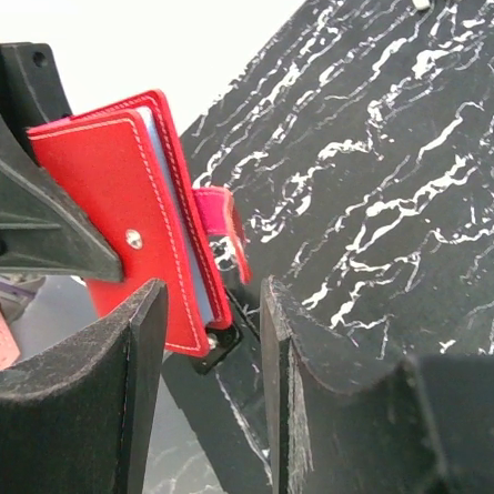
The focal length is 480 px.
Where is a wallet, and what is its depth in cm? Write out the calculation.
Position in the image: (109, 150)
Edge pixels: (107, 107), (204, 355)
Apparent span = sqrt((204 - 107)^2 + (355 - 107)^2) = 266 px
Actual span: about 10.6 cm
Distance = focal length * actual span / apparent span = 480 * 10.6 / 266 = 19.1 cm
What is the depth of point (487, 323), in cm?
40.8
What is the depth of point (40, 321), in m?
0.769
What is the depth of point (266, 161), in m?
0.632
